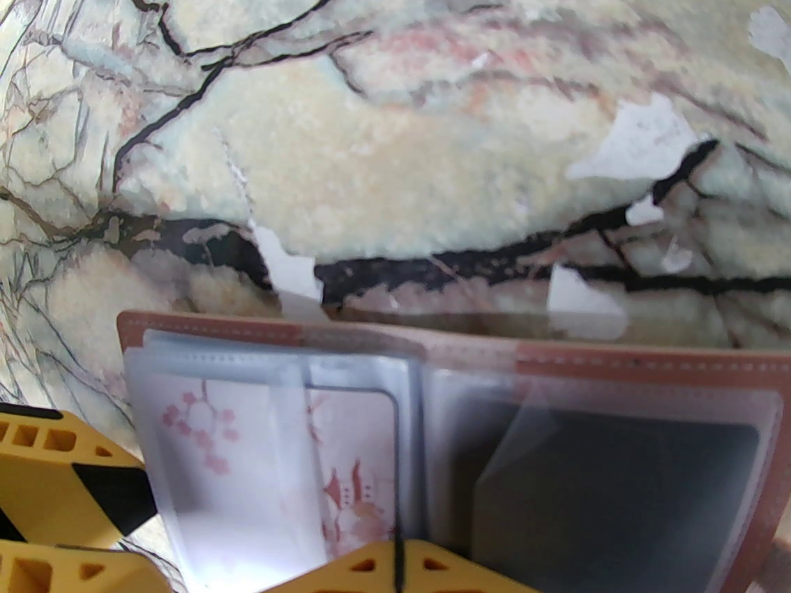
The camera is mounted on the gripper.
gripper lateral delta to the card holder @ (x=663, y=365): right: 3.9 cm
lateral correction for the dark card @ (x=614, y=488): right
the red-printed card @ (x=352, y=446) in-plane gripper correction: left: 1.2 cm and up: 1.8 cm
tool tip to the red-printed card @ (x=352, y=446) along axis: 0.7 cm
vertical gripper jog to the card holder @ (x=663, y=365) in wrist frame: up: 4.4 cm
